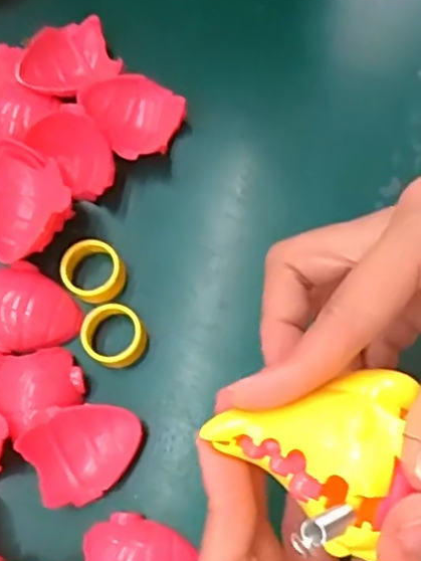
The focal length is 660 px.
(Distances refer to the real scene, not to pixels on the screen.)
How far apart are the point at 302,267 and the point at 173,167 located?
0.426ft

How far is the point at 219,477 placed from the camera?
7.31 inches

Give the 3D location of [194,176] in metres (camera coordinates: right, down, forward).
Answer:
(-0.007, -0.048, 0.322)

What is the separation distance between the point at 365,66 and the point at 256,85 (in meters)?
0.051

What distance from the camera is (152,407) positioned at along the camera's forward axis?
0.958 feet

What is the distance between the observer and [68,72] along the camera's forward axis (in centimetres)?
32.9

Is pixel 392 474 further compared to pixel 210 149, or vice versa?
pixel 210 149

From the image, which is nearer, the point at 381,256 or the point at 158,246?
the point at 381,256

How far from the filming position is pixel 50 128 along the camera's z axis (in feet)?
0.983

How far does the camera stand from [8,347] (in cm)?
28.4

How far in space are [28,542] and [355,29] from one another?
276mm

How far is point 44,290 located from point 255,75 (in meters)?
0.142

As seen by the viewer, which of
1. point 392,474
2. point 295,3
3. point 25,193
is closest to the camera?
point 392,474

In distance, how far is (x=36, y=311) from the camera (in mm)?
289

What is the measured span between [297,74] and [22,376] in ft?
0.604

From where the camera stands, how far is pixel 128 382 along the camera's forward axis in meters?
0.292

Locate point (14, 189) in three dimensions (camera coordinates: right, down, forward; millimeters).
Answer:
(-82, -37, 296)

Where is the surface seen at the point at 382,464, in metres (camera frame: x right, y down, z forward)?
(0.044, 0.047, 0.163)

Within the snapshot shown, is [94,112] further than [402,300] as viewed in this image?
Yes

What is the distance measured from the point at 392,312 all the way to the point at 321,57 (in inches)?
7.09

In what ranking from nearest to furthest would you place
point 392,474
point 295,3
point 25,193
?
point 392,474, point 25,193, point 295,3

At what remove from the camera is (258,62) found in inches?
13.09

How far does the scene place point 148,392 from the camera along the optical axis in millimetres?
294
